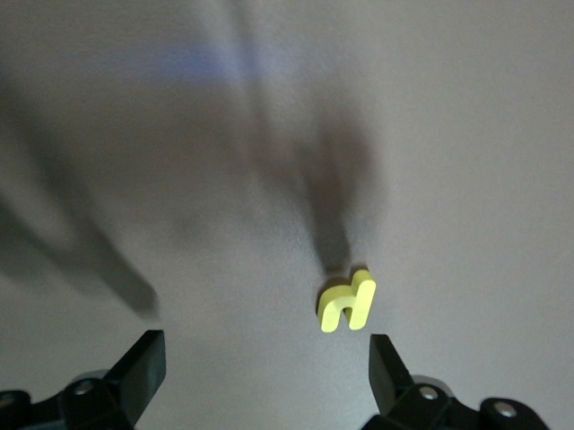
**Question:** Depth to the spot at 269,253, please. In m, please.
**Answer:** 0.150

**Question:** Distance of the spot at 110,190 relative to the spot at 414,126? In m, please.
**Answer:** 0.113

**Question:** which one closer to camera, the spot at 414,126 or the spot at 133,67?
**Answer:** spot at 133,67

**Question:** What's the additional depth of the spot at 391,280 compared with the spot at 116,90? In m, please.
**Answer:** 0.065

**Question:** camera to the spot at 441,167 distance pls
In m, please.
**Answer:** 0.140

